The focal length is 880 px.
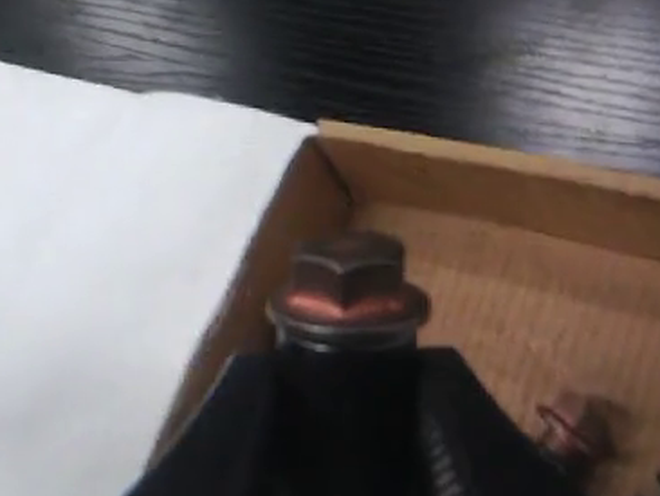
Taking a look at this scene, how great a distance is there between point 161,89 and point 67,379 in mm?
112

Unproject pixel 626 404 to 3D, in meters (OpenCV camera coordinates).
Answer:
(0.077, 0.040, 0.233)

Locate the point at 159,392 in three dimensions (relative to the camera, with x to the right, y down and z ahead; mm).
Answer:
(-54, 45, 288)

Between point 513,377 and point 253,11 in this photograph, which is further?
point 253,11

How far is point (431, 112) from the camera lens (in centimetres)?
28.9

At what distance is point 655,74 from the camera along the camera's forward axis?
264mm

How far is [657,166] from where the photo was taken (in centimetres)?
25.5

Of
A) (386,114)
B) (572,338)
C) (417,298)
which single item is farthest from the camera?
(386,114)

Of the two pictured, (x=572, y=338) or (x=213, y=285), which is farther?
(x=213, y=285)

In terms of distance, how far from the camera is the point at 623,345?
0.782 ft

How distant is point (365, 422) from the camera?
0.108m

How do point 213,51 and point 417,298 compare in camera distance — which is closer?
point 417,298

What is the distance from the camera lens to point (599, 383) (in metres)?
0.238

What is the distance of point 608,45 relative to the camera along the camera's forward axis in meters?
0.274

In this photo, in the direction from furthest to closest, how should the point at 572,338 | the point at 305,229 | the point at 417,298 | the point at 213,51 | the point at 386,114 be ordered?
the point at 213,51 > the point at 386,114 > the point at 305,229 > the point at 572,338 > the point at 417,298

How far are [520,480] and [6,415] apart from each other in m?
0.258

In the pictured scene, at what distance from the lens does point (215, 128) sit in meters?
0.317

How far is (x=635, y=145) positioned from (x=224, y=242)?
135 millimetres

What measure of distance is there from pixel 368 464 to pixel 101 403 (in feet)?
0.665

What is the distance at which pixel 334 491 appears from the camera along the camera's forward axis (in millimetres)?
110

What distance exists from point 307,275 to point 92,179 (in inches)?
9.43

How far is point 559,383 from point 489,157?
64mm

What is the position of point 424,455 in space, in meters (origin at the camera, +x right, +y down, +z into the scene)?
(0.011, 0.024, 0.106)
